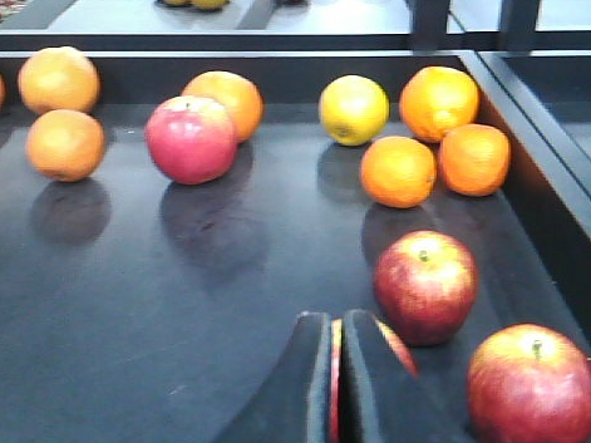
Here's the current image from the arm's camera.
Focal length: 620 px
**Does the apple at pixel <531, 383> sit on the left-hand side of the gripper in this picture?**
No

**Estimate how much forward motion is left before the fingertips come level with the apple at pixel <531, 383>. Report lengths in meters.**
Close to 0.181 meters.

